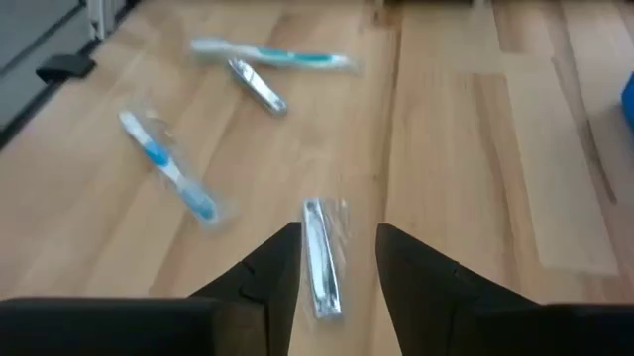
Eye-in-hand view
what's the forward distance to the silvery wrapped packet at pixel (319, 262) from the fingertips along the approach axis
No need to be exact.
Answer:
3 in forward.
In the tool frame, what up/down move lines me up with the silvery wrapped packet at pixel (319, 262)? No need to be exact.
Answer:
2 in down.
